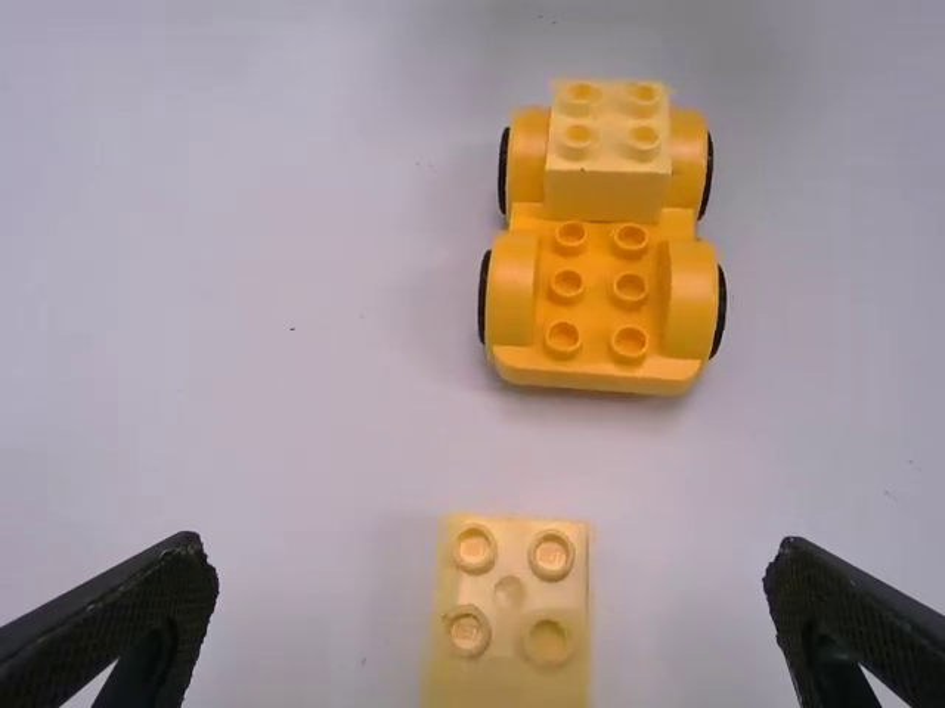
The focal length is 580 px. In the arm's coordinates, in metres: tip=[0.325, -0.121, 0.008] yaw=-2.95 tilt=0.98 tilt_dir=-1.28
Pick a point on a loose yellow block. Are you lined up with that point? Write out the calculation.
Loose yellow block: at (510, 657)
Spot straight below the gripper: (507, 591)
Offset right in the picture ≈ 0.001 m
Offset up in the picture ≈ -0.012 m
Picture right, in the arm's axes = (cos(yaw), sin(yaw)) = (cos(-2.95), sin(-2.95)) = (-0.982, -0.190)
Picture up, in the arm's axes = (-sin(yaw), cos(yaw)) = (0.190, -0.982)
Move = offset right * picture right + offset up * picture up = 0.001 * (-0.982, -0.190) + (-0.012) * (0.190, -0.982) = (-0.003, 0.012) m
Target = tip + move = (0.325, -0.121) + (-0.003, 0.012) = (0.322, -0.109) m
Length of the move = sqrt((-0.003)^2 + 0.012^2) = 0.012 m
Lined up (within 0.02 m)? 0.012 < 0.02, so yes
